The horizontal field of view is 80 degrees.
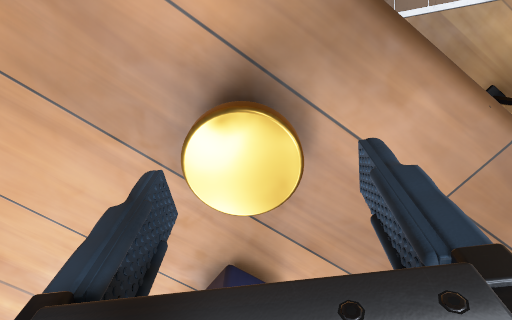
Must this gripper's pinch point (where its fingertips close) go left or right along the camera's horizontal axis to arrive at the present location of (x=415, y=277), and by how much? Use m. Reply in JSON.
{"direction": "right", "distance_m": 0.028}

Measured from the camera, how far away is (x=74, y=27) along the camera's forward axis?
22.4 cm

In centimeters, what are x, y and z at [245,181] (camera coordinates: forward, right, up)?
(23.1, -0.8, -1.6)

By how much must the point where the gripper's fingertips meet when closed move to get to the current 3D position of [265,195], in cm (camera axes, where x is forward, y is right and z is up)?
(8.3, 0.4, -1.8)

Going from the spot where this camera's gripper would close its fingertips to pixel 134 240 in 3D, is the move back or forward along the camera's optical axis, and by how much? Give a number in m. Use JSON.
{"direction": "back", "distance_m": 0.037}

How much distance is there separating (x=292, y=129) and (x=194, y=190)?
3.46 inches

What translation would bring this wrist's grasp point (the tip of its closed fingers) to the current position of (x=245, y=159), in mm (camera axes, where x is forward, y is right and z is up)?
(69, -11, 10)

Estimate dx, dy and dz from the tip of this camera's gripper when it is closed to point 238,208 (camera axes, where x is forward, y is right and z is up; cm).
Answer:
(8.9, -1.7, -2.9)

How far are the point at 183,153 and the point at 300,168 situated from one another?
0.086 metres

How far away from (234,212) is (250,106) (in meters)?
0.087

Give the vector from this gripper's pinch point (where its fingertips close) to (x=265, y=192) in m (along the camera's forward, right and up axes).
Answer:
(0.081, 0.004, -0.015)

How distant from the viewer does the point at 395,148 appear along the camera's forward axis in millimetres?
261

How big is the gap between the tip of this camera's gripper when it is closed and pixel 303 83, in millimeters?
115

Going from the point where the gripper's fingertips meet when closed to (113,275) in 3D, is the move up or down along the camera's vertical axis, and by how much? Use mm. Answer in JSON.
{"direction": "down", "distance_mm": 26}

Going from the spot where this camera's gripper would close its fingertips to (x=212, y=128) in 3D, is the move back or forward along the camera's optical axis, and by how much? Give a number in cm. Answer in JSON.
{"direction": "forward", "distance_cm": 5.9}

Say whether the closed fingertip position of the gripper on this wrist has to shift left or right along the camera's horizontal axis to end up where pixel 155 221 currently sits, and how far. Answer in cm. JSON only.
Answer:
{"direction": "left", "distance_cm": 4.7}

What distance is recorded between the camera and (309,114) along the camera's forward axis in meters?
0.250

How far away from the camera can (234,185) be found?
23.2cm

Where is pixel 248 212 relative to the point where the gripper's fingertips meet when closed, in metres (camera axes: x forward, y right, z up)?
(0.090, -0.009, -0.032)

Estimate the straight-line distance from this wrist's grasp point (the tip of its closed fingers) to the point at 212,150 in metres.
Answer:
0.077
